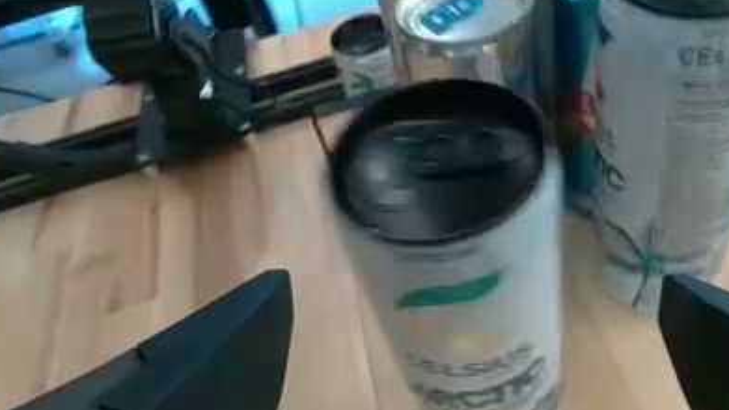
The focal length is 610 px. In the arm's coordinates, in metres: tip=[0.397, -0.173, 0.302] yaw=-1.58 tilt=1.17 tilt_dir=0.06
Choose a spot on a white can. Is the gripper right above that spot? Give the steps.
White can: pixel (452, 299)
Going straight down, the gripper lands: below the picture
Gap right in the picture ≈ -0.010 m
Gap up in the picture ≈ 0.019 m
Picture right, in the arm's axes = (cos(yaw), sin(yaw)) = (cos(-1.58), sin(-1.58)) = (-0.009, -1.000)
Picture up, in the arm's axes = (-sin(yaw), cos(yaw)) = (1.000, -0.009)
Move = gap right * picture right + gap up * picture up = -0.010 * (-0.009, -1.000) + 0.019 * (1.000, -0.009) = (0.019, 0.010) m
Target = tip + move = (0.397, -0.173) + (0.019, 0.010) = (0.416, -0.163) m
Distance to move = sqrt(0.019^2 + 0.010^2) = 0.021 m
Lined up (within 0.02 m)? 0.021 >= 0.02, so no
